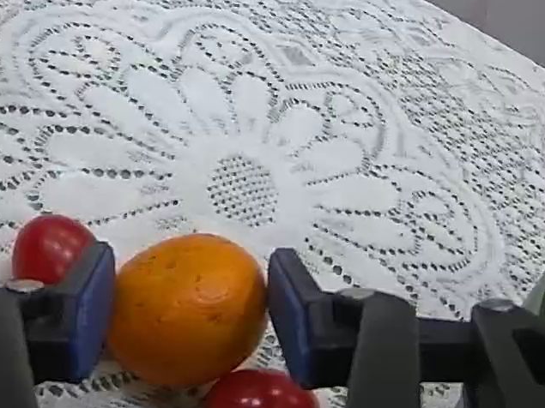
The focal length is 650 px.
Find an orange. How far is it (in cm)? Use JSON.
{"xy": [190, 297], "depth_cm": 13.8}
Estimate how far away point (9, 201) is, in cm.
20.3
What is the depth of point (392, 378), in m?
0.071
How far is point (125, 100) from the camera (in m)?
0.262
